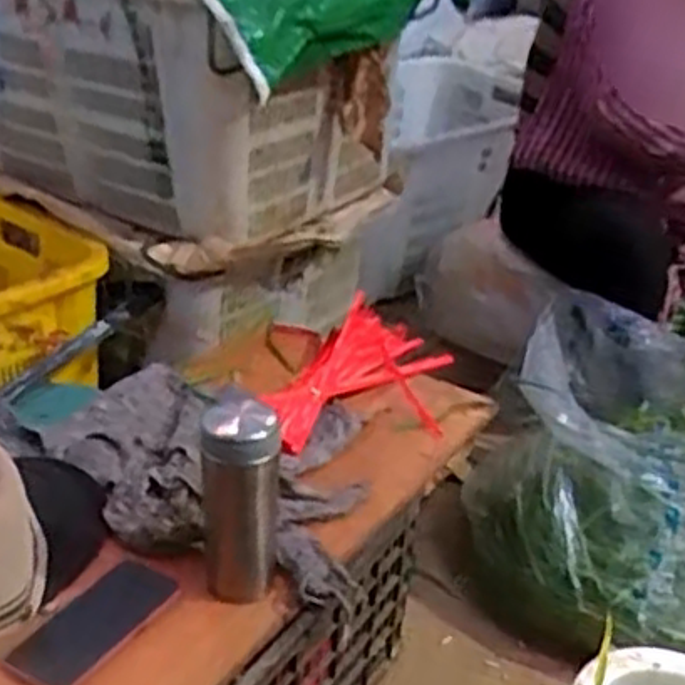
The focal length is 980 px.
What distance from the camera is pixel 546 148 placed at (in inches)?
71.90

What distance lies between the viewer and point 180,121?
4.359 feet

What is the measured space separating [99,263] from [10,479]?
57.5 centimetres

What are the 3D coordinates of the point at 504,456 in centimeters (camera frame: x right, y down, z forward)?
(26.5, 18.6, 159.0)

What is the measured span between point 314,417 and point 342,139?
549 millimetres

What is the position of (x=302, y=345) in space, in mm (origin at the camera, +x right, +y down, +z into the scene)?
(-57, 6, 1385)

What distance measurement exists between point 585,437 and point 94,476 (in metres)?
0.65

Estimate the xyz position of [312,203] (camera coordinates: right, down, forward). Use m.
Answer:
(-0.047, -0.213, 1.545)

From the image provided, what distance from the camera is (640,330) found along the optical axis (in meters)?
1.55

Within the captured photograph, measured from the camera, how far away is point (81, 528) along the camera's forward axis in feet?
3.30

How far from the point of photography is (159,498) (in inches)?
39.59

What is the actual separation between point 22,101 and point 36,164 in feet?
0.33

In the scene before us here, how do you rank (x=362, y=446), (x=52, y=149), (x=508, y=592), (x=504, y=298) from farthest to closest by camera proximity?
(x=504, y=298)
(x=52, y=149)
(x=508, y=592)
(x=362, y=446)

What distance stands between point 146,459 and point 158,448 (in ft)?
0.11

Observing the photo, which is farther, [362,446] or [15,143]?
[15,143]

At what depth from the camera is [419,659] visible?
1280 millimetres

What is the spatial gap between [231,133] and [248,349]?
0.997ft

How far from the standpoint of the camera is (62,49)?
1.40 m

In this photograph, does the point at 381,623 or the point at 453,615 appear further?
the point at 453,615

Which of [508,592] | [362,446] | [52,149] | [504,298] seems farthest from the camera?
[504,298]

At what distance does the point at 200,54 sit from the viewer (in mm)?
1239

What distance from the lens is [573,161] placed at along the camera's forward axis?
1.79m

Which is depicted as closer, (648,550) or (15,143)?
(648,550)
